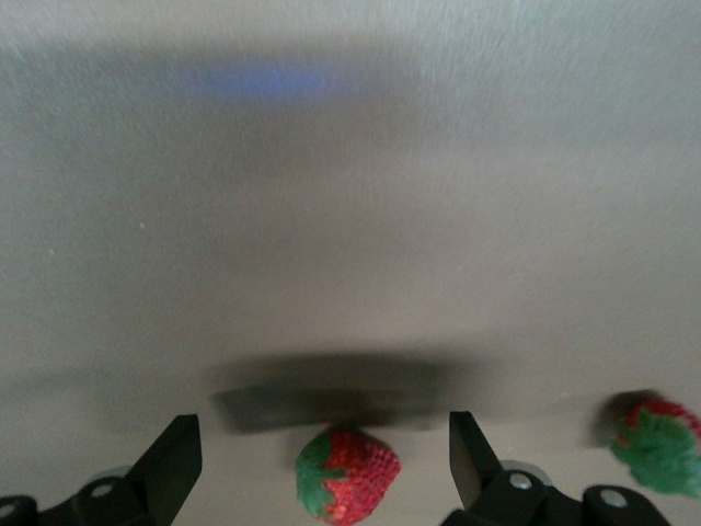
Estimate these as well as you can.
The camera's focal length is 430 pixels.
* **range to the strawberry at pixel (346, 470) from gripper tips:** 2.2 cm
